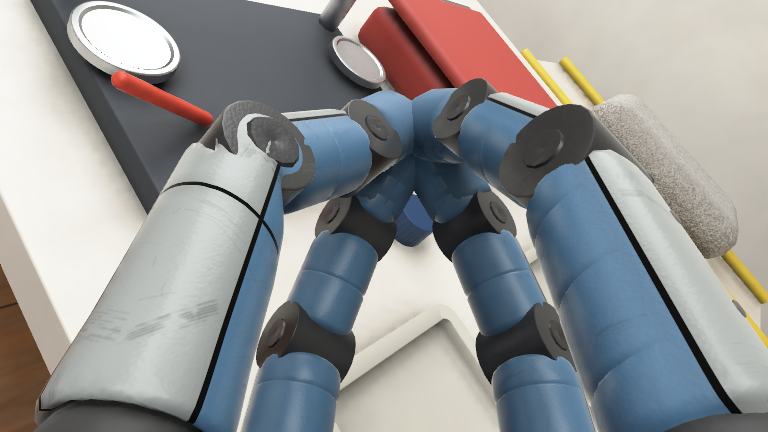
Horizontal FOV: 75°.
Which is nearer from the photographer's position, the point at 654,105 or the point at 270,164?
the point at 270,164

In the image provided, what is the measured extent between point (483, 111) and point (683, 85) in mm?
1829

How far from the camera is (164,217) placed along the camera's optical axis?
6.4 centimetres

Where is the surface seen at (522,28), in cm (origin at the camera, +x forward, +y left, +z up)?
(188.1, -52.1, 70.5)

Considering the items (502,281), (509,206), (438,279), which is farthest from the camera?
(509,206)

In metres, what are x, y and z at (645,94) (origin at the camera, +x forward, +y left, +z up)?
(1.681, -0.879, 0.408)

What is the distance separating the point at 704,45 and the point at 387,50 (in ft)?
4.568

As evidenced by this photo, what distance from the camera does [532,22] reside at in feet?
6.088

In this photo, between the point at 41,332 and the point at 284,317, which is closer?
the point at 284,317

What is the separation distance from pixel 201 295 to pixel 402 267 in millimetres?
405

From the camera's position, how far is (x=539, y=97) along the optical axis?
737mm

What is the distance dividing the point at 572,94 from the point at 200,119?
1.269m

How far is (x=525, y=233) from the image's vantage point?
0.651 meters

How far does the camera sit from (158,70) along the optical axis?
35.3 centimetres

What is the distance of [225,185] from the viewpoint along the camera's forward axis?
68 millimetres

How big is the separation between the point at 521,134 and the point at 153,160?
0.296 meters

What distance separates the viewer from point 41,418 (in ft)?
0.164

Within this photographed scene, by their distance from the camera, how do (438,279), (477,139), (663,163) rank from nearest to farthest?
1. (477,139)
2. (438,279)
3. (663,163)

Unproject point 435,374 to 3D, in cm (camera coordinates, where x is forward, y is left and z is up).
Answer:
(40.0, -4.1, -12.7)

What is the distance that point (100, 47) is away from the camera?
0.335 m

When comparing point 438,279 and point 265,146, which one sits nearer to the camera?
point 265,146

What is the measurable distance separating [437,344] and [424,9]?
0.436m

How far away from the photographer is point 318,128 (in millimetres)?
92
